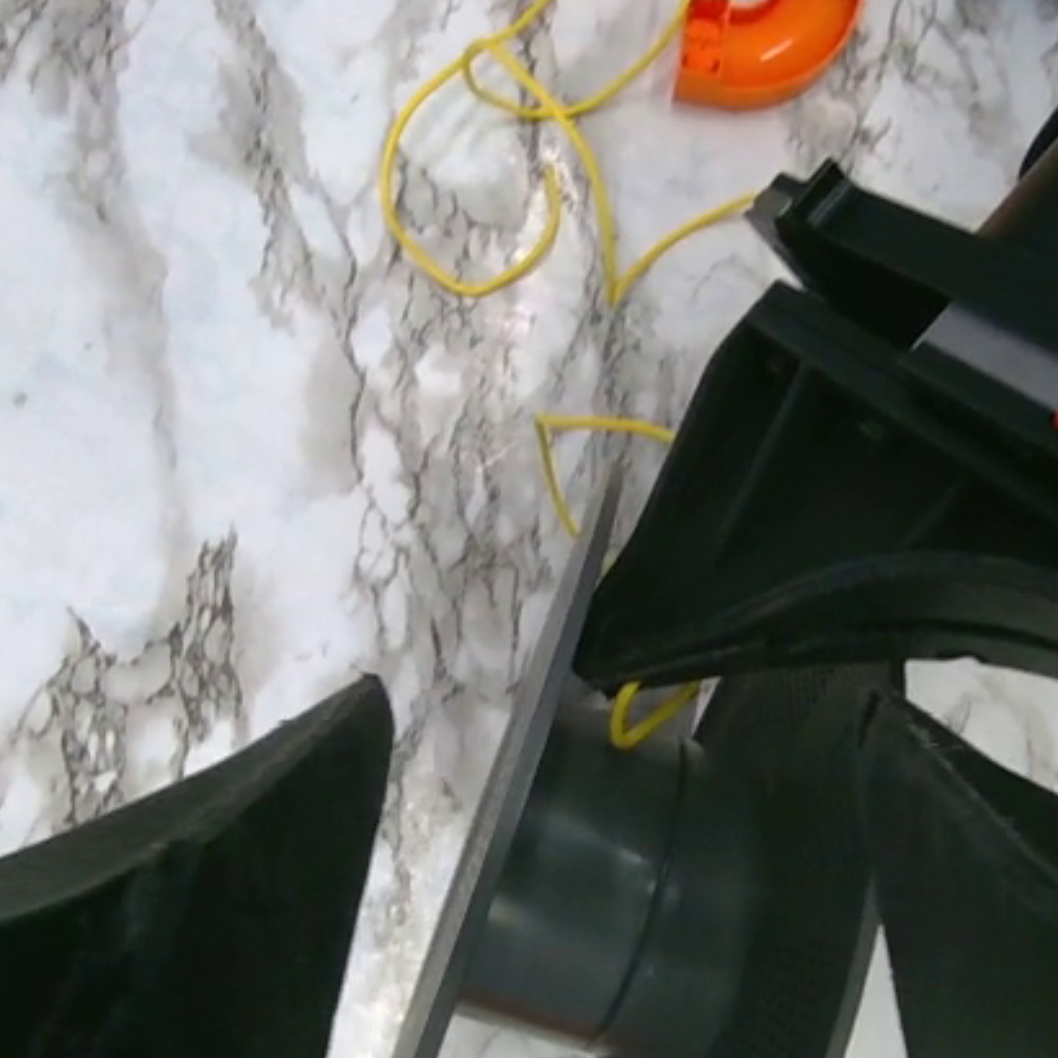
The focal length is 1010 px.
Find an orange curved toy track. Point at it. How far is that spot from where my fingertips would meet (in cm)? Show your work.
Where the fingertips would meet: at (621, 715), depth ≈ 14.9 cm
Orange curved toy track: at (747, 52), depth ≈ 35.7 cm
Ahead = object depth − fingertip depth = 35.7 − 14.9 = 20.8 cm
Right of the fingertips ≈ 3.6 cm
Down from the fingertips ≈ -20.9 cm
Straight-line distance = √(ahead² + right² + down²) = √(20.8² + 3.6² + (-20.9)²) = 29.7 cm
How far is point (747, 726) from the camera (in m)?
0.24
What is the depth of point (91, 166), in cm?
34.0
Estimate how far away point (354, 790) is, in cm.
13.4
